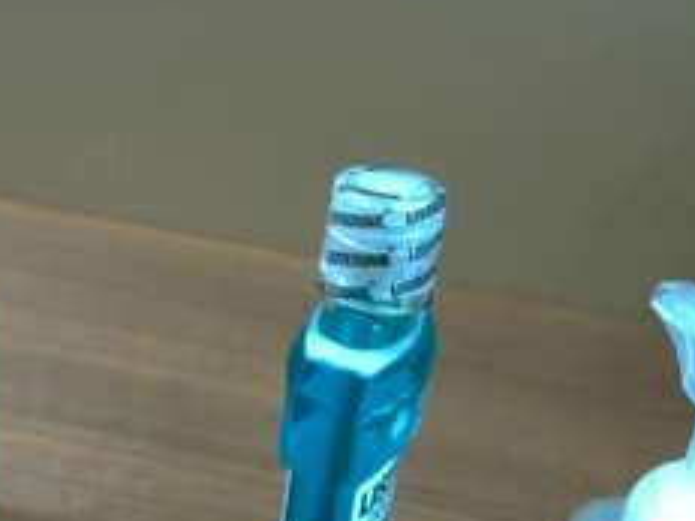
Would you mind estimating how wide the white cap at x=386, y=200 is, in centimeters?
3.1
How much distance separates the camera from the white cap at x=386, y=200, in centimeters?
25.3
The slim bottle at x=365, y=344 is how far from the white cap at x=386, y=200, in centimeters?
3.9
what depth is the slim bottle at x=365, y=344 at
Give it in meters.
0.260
